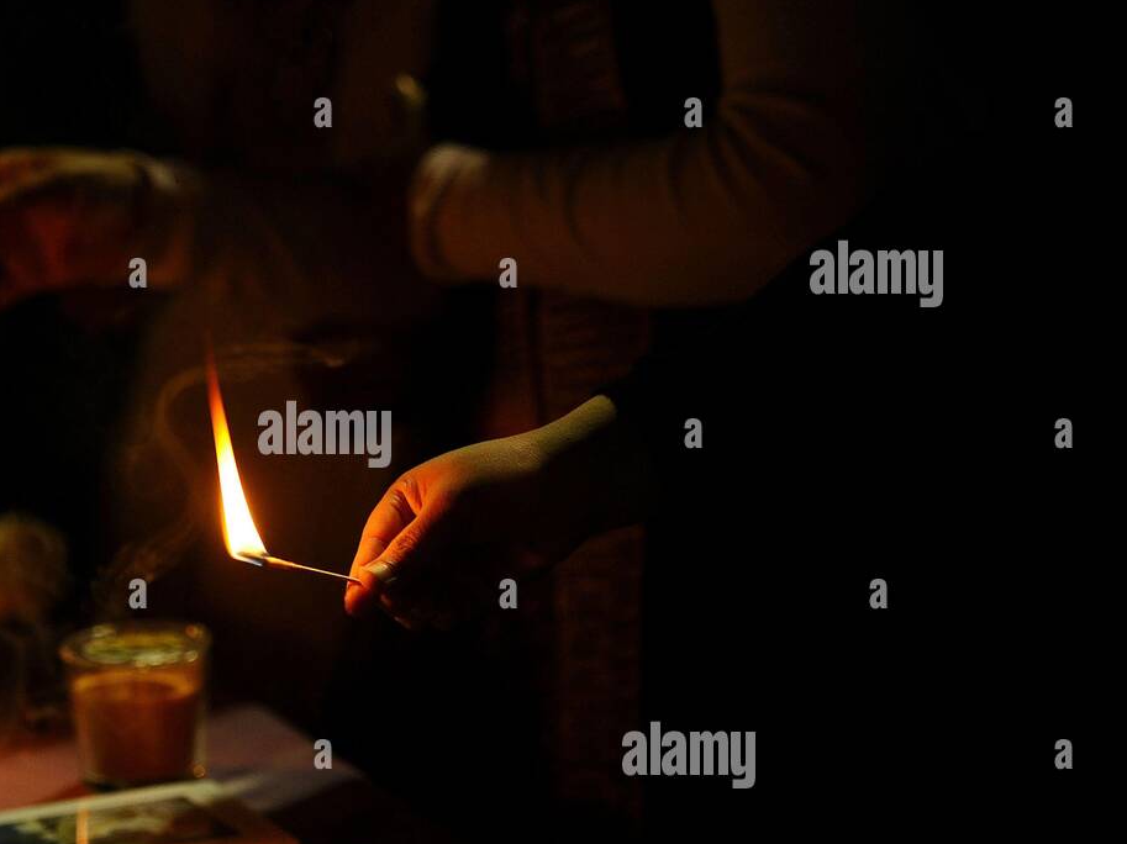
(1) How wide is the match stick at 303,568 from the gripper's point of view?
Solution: I'd say 3 mm.
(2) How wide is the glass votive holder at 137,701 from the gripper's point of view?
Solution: I'd say 73 mm.
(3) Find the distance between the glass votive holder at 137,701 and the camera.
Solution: The camera is 1317 mm from the glass votive holder at 137,701.
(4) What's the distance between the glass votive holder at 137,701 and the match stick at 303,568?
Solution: About 351 mm.
